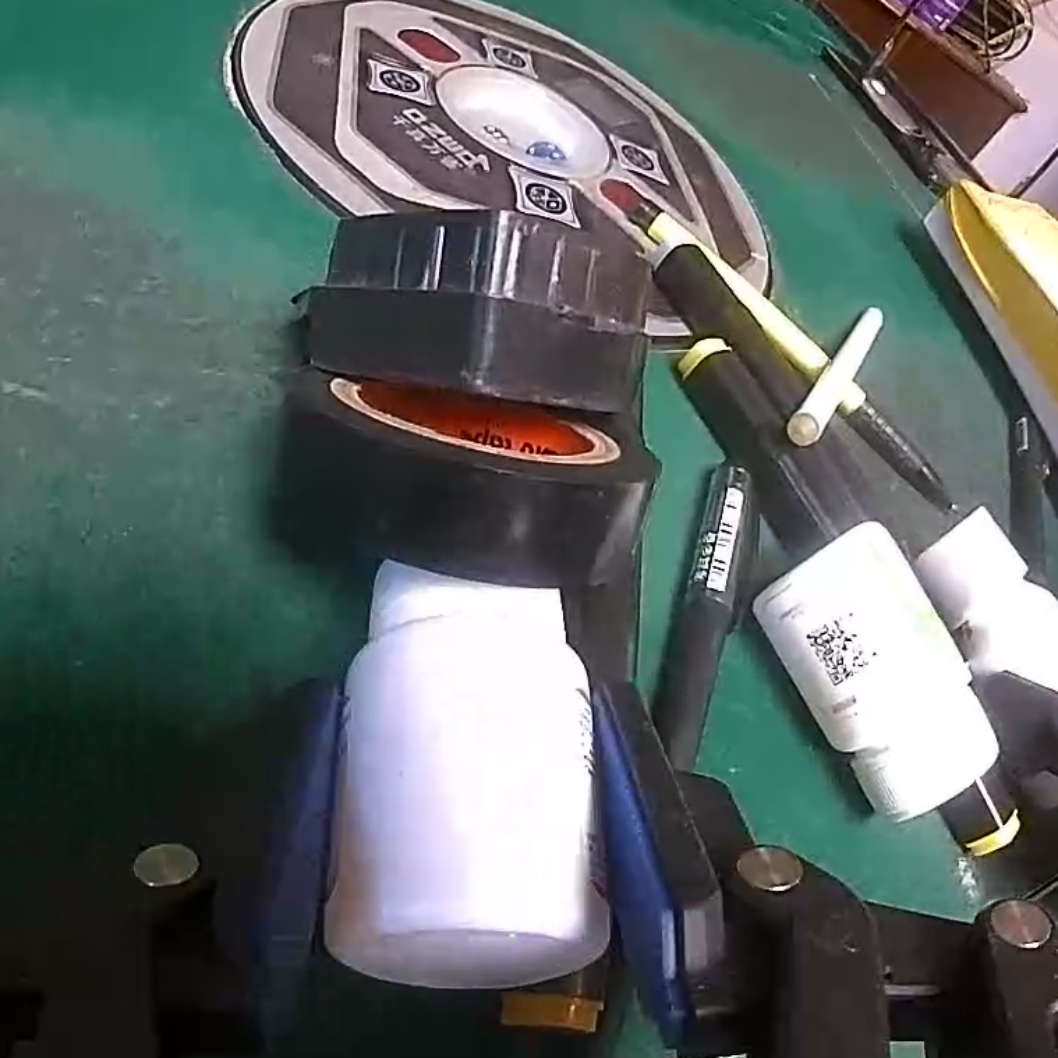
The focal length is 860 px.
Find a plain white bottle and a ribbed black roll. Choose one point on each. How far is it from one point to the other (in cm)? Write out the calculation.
Plain white bottle: pixel (463, 782), depth ≈ 9.2 cm
Ribbed black roll: pixel (476, 314), depth ≈ 11.6 cm
Difference in the image plane ≈ 5.7 cm
Depth difference = 11.6 - 9.2 = 2.4 cm
Distance = √(difference in the image plane² + depth difference²) = √(5.7² + 2.4²) = 6.2 cm
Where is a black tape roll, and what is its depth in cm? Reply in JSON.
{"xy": [463, 477], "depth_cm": 10.8}
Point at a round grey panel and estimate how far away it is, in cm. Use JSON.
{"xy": [487, 116], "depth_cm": 25.2}
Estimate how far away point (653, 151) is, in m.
0.287
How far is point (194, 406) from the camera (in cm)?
15.0
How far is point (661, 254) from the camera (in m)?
0.240
